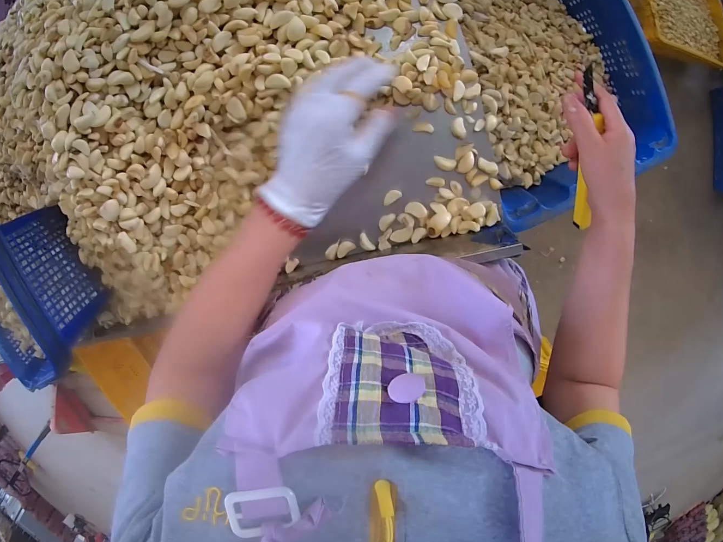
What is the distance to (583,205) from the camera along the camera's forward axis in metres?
0.298

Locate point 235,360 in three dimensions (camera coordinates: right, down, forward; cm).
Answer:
(-11.8, 8.3, 29.1)

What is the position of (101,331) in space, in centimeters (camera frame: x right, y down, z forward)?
(-47.6, 10.4, 46.9)

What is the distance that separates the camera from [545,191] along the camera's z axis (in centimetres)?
50.7

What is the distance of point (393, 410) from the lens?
159 millimetres

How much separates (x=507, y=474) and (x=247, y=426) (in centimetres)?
15.4

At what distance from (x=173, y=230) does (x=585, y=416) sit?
48.2 cm

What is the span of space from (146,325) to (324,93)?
464 millimetres

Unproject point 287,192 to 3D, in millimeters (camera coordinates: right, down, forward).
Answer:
(-62, -66, 270)

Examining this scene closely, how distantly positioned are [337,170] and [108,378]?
55.22 inches

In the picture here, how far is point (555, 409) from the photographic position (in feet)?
1.004

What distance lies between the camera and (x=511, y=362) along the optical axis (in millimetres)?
235

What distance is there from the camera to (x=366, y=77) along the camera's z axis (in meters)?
0.249

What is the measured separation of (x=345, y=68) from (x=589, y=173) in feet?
0.762

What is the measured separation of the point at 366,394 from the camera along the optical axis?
0.166 m

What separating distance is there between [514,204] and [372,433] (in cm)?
42.4

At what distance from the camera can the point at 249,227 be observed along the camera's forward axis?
10.99 inches

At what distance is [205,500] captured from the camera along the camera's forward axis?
0.483ft
